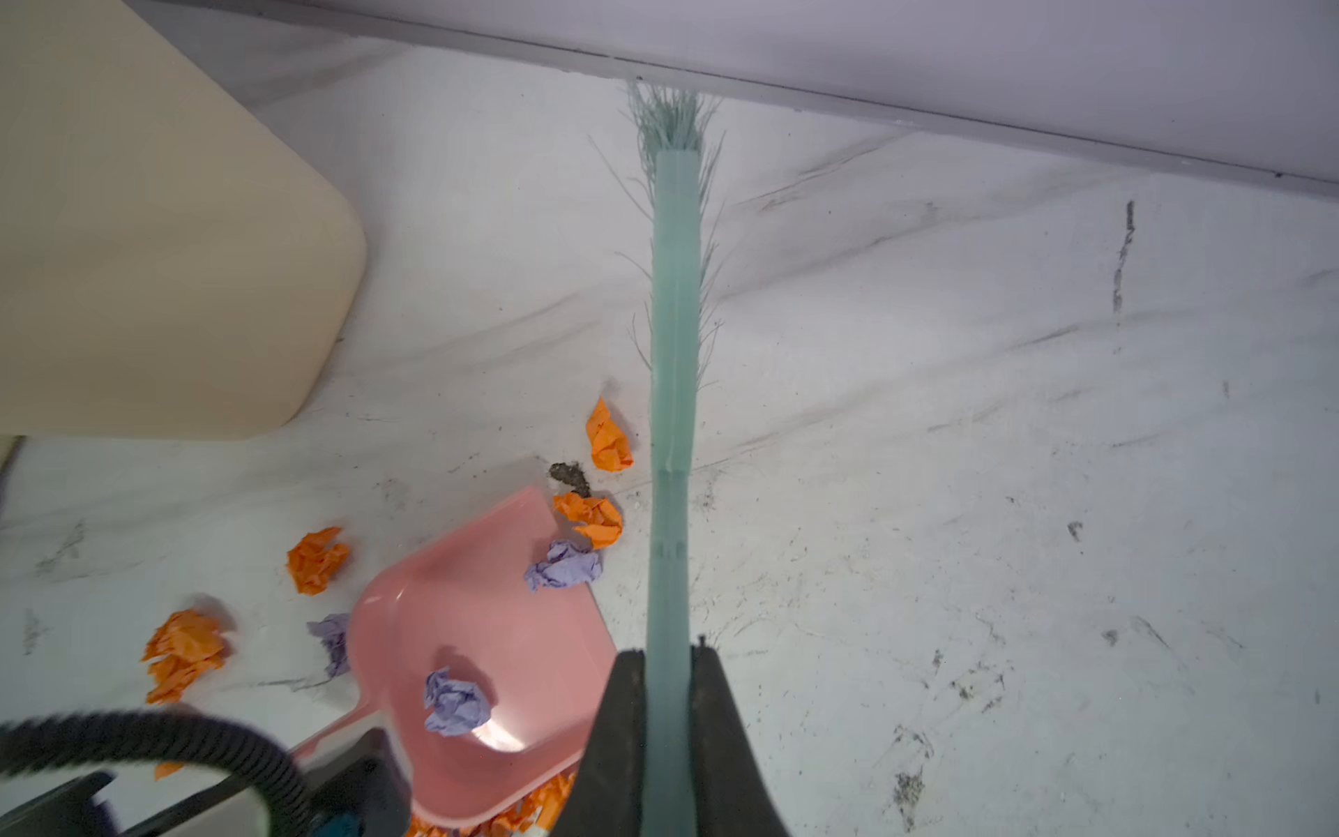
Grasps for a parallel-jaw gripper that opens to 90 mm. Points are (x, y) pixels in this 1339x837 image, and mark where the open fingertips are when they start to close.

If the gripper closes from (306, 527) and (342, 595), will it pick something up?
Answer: Yes

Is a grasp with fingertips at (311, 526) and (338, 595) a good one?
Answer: Yes

